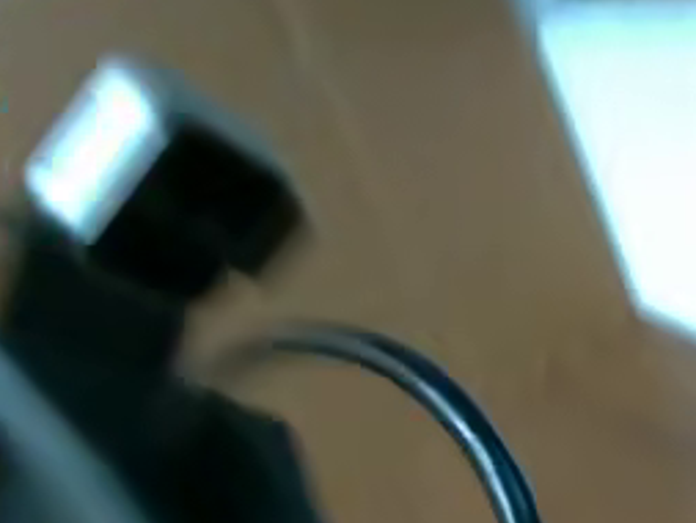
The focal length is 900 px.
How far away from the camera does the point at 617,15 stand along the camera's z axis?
79.2cm

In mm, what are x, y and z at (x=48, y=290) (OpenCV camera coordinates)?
(-64, 7, 214)

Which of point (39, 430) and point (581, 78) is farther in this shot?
point (581, 78)

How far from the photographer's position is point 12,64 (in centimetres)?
85.2

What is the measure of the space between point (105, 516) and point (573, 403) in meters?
0.838

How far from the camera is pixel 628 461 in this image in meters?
0.808

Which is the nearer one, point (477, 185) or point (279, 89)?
point (279, 89)

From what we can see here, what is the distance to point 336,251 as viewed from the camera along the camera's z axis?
95.1cm

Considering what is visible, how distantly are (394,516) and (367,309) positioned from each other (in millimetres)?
220

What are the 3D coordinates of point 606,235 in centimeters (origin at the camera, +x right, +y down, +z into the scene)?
(30.4, -3.2, 102.0)

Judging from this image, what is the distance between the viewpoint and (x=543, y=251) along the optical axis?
3.300 feet

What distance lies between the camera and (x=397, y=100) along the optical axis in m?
0.924

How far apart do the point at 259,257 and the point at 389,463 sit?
815mm

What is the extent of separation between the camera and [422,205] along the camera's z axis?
95.7 centimetres

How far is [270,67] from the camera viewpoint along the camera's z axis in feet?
2.930

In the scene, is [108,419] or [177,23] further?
[177,23]
